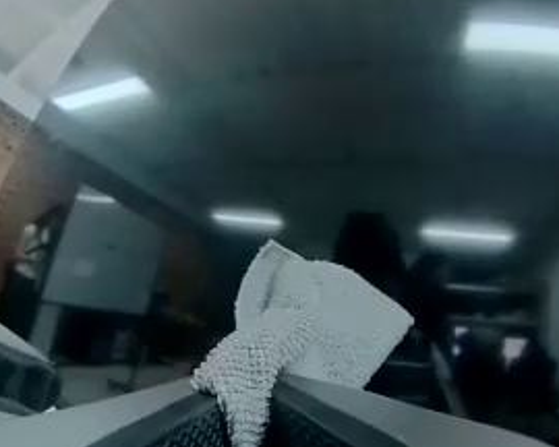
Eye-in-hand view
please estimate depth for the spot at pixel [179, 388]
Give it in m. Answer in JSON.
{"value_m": 0.094}
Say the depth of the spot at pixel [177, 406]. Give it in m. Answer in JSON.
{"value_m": 0.082}
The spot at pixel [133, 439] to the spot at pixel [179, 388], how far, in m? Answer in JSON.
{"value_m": 0.030}
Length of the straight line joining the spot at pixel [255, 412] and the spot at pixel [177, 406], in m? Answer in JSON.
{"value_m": 0.026}
